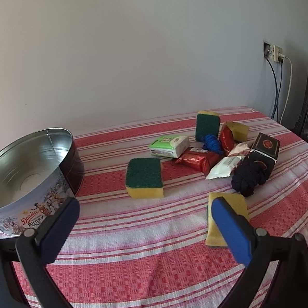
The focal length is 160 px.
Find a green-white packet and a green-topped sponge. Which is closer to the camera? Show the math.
Green-white packet: at (168, 145), depth ≈ 29.2 cm
Green-topped sponge: at (144, 178), depth ≈ 23.4 cm
Depths: 23.4 < 29.2
Answer: green-topped sponge
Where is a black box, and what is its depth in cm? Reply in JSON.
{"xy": [265, 150], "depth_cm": 23.2}
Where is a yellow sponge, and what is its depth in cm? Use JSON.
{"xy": [237, 201], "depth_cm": 17.8}
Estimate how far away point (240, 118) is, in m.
0.460
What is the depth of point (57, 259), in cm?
15.1
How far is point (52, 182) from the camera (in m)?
0.195
